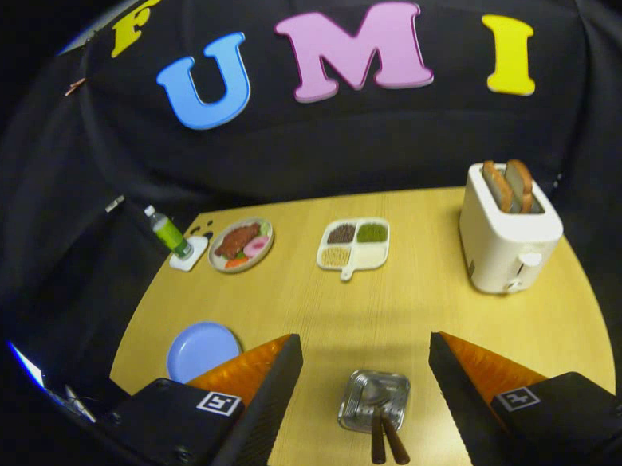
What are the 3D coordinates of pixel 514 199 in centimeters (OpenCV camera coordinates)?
(29.4, -6.0, 29.6)

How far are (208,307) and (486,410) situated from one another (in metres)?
0.619

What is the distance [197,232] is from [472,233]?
2.890 ft

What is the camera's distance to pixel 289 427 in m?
0.293

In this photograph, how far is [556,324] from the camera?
9.83 inches

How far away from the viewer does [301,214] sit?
76.4 centimetres

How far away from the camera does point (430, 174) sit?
0.684 metres

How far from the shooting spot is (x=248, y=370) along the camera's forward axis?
10.4 cm

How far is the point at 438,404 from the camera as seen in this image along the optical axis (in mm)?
251

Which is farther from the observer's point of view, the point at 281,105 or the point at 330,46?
the point at 281,105

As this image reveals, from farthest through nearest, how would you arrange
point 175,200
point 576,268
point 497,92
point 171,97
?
1. point 175,200
2. point 171,97
3. point 497,92
4. point 576,268

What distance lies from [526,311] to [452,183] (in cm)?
51.5

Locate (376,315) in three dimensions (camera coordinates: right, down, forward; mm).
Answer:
(108, 162, 415)

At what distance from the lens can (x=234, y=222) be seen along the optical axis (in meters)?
0.868

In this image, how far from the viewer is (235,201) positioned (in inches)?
37.02

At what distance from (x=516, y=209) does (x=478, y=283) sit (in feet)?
0.501

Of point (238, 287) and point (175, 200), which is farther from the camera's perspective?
point (175, 200)

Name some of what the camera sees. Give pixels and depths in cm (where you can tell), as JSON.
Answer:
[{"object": "wire cutlery holder", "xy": [375, 400]}, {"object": "wooden table", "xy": [392, 308], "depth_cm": 41.3}, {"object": "green bottle", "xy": [169, 233], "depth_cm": 70.9}, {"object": "blue plate", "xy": [201, 349], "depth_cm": 46.6}, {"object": "white toaster", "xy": [509, 240], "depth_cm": 25.9}]
